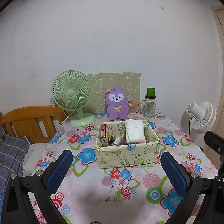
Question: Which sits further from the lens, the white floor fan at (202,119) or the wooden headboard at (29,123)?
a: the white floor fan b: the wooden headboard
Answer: b: the wooden headboard

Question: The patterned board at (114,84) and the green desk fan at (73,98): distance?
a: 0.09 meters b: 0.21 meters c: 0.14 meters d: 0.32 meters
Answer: d: 0.32 meters

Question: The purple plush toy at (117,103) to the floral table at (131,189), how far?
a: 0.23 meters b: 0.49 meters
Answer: b: 0.49 meters

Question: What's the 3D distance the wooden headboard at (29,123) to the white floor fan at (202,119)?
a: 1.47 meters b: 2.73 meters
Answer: a: 1.47 meters

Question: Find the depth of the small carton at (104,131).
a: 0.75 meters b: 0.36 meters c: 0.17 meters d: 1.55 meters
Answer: b: 0.36 meters

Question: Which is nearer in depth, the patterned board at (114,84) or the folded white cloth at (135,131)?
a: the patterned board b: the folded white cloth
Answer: b: the folded white cloth

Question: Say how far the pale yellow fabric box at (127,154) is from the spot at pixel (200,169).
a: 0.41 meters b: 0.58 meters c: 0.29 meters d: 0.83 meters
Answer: c: 0.29 meters

